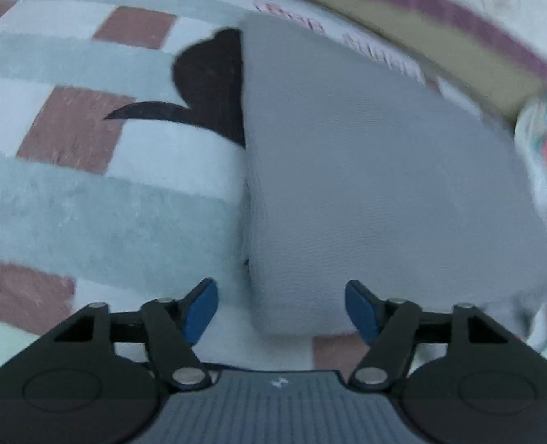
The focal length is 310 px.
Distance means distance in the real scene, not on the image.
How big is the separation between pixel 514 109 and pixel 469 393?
75.4cm

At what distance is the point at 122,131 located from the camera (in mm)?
193

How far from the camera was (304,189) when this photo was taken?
0.694ft

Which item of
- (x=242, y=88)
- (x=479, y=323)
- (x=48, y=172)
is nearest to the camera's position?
(x=479, y=323)

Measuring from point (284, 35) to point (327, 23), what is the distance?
0.449ft

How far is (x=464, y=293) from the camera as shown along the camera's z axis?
0.243 m

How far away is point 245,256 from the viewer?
0.617 feet

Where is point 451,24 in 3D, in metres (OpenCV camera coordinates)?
(0.295, -0.328, 0.377)

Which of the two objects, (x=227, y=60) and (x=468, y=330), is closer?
(x=468, y=330)

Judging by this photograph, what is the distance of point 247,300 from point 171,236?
59 millimetres

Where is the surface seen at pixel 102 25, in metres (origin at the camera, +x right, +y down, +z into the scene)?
(-0.170, -0.193, 0.227)

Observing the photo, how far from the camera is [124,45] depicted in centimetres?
22.6

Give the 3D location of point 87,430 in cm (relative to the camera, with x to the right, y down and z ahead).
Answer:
(-3.5, 3.9, 4.0)

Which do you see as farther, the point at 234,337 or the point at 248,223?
the point at 248,223

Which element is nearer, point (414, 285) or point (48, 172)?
point (48, 172)

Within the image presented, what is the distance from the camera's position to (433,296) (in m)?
0.222

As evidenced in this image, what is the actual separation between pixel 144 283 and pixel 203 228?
0.050 meters

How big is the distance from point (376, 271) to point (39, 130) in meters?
0.261

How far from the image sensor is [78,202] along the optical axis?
0.162 meters

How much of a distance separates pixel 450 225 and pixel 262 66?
9.26 inches

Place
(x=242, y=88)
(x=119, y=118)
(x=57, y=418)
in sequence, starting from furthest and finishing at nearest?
(x=242, y=88) → (x=119, y=118) → (x=57, y=418)

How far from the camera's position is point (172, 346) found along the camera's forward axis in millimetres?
72

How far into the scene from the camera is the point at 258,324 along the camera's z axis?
166 mm
